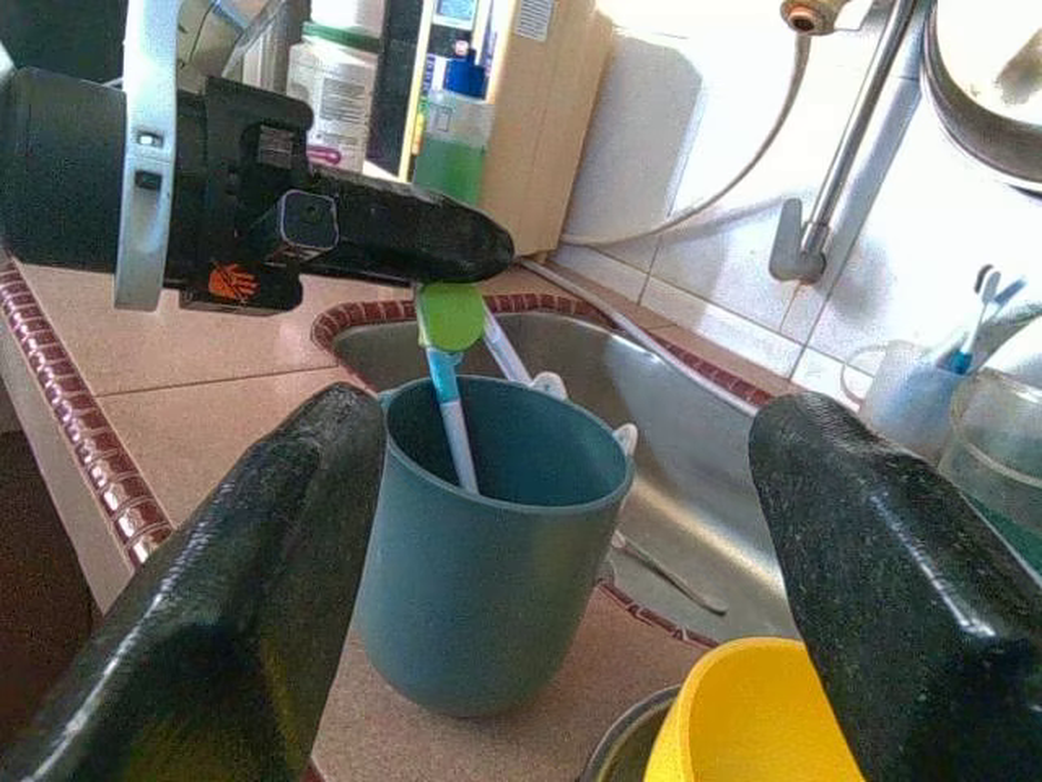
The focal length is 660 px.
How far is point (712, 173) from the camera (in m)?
0.666
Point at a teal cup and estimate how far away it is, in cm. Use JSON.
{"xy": [487, 561], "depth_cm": 18.5}
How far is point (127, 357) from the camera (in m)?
0.385
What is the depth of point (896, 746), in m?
0.066
